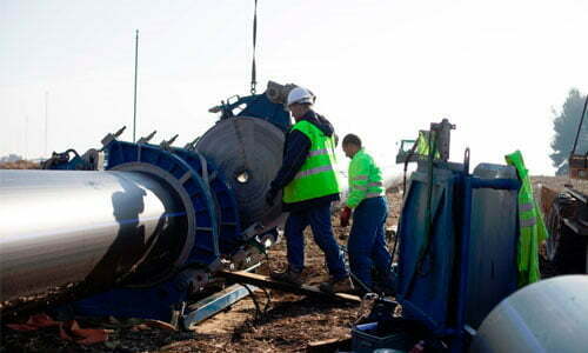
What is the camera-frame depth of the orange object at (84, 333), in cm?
497.5
